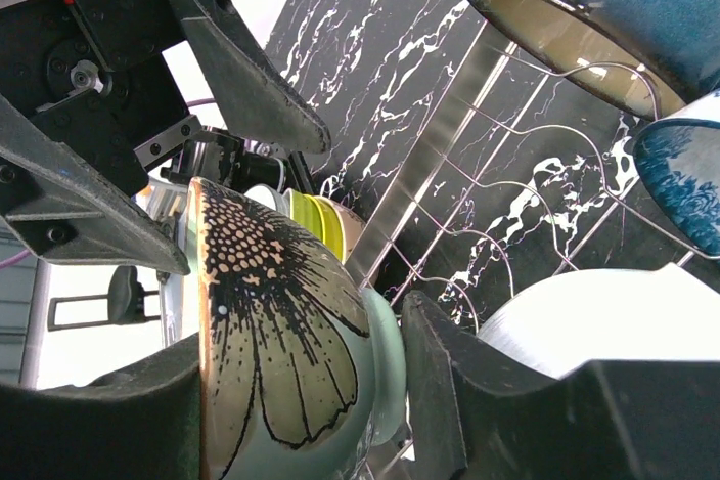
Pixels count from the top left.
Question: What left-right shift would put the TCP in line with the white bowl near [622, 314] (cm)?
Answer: Right: 8.8 cm.

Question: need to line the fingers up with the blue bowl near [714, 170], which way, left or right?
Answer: Right.

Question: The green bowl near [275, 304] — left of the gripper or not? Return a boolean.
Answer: True

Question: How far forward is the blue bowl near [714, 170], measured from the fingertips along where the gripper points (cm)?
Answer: 4.5 cm.

